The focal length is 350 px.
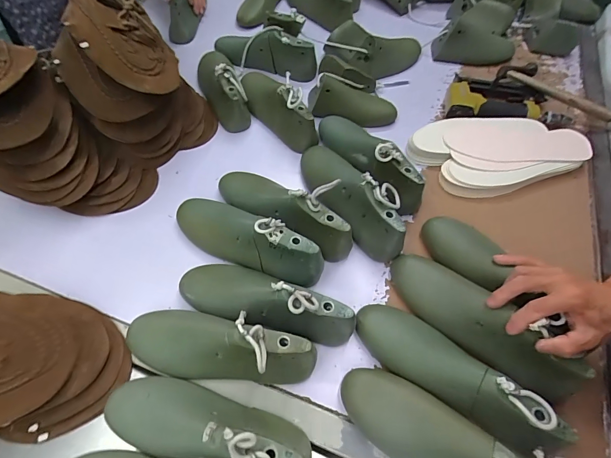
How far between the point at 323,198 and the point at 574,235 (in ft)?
1.35

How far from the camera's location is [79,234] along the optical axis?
1.839 ft

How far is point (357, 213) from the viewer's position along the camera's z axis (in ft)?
1.79

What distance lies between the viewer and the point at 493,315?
453mm

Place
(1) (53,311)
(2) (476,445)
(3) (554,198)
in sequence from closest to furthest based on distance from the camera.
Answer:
(2) (476,445) → (1) (53,311) → (3) (554,198)

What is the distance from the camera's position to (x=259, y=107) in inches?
27.68

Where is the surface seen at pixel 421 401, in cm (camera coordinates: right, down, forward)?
(13.5, 20.3, 42.0)

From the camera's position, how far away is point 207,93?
731 millimetres

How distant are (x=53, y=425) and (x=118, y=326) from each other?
0.438 ft

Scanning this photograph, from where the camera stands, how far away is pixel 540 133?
26.32 inches

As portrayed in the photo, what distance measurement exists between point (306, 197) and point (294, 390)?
26.3 centimetres

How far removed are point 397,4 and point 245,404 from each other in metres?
0.94

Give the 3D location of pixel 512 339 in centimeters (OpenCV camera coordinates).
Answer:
(24.8, 13.4, 43.9)

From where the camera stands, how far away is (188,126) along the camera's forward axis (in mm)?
668

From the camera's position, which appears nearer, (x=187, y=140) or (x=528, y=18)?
(x=187, y=140)

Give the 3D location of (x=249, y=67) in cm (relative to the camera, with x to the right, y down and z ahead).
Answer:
(-13.0, -37.0, 79.0)

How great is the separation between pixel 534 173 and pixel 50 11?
1.06m

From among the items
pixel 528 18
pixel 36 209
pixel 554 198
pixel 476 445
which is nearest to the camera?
pixel 476 445

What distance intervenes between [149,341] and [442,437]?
1.221 feet

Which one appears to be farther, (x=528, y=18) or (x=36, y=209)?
(x=528, y=18)

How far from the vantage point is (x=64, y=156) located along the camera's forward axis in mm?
511

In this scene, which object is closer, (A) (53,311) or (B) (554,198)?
(A) (53,311)

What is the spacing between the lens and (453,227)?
0.56m
